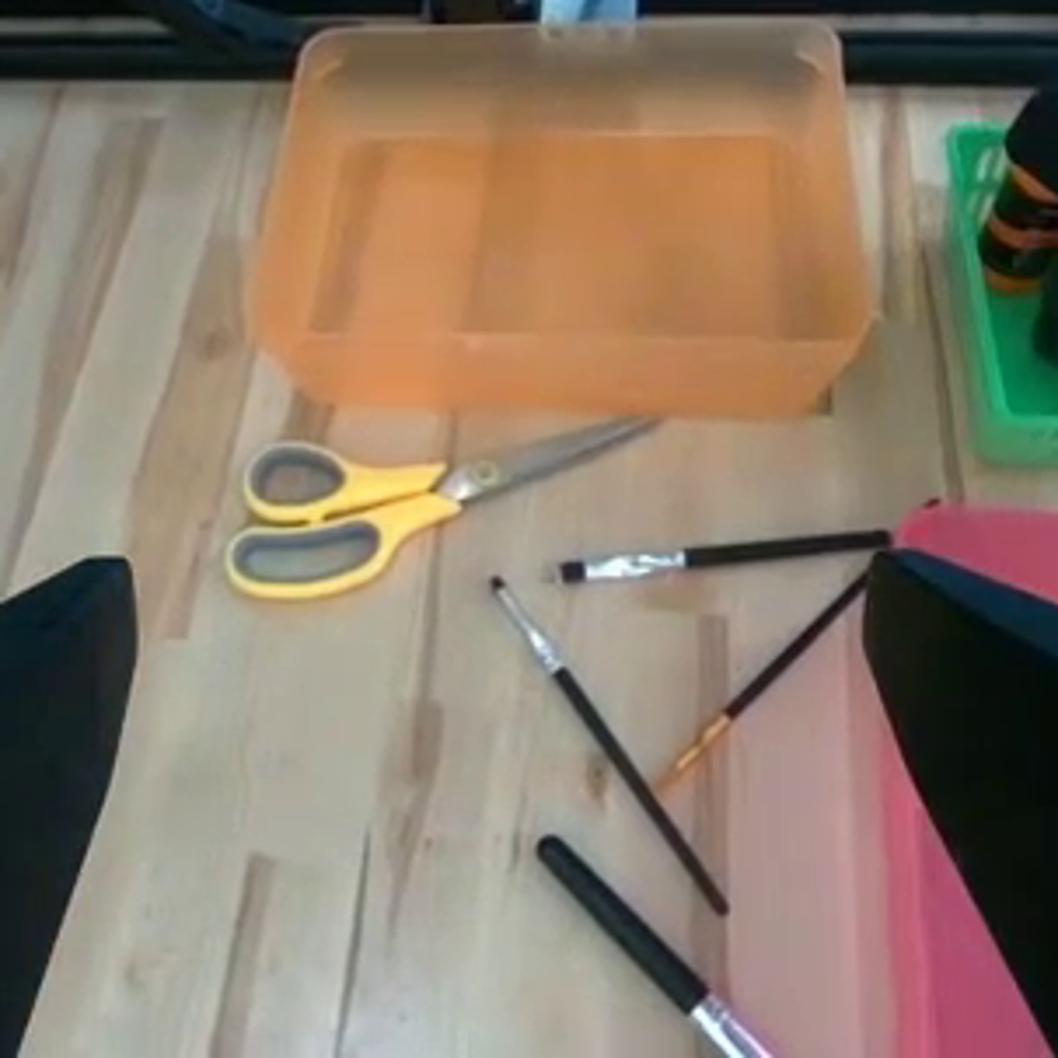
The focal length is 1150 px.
<question>where is the yellow scissors located at (336, 511) relative to the orange bin located at (560, 225) in camera left/right, up/down, forward/back terms? Use mm.</question>
<answer>left 105 mm / down 136 mm / back 76 mm</answer>
<question>From what you can see, is the orange bin located at (560, 225) too wide to fit between fingers opened to 200 mm?</question>
<answer>yep</answer>
